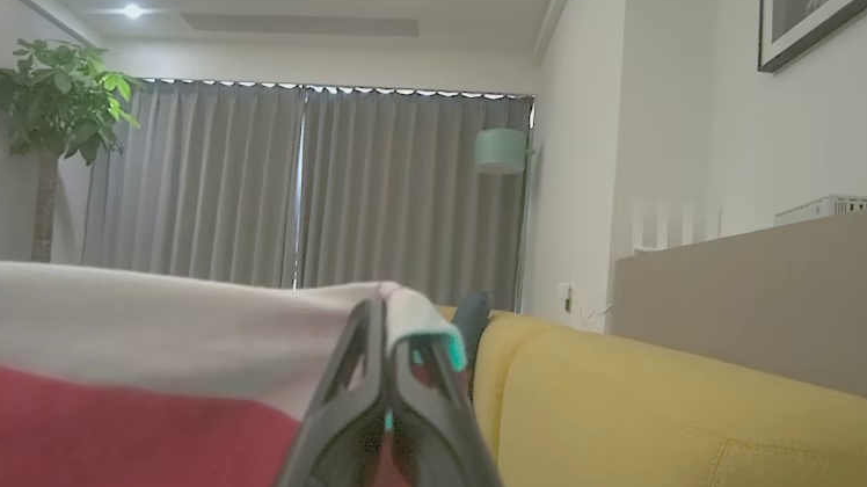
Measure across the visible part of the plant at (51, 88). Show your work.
True size ≈ 62.1 cm
Endpoints: (42, 151), (58, 41)
Size in pixels = √((58 - 42)² + (151 - 41)²) = 111 px
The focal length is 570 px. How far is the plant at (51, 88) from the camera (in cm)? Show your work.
Distance from the camera = focal length × true size / size in pixels = 570 × 62.1 / 111 = 318.9 cm
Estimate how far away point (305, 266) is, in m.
3.894
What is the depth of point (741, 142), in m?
1.536
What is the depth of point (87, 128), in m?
3.224
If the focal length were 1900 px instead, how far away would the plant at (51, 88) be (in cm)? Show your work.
Distance from the camera = focal length × true size / size in pixels = 1900 × 62.1 / 111 = 1063.0 cm
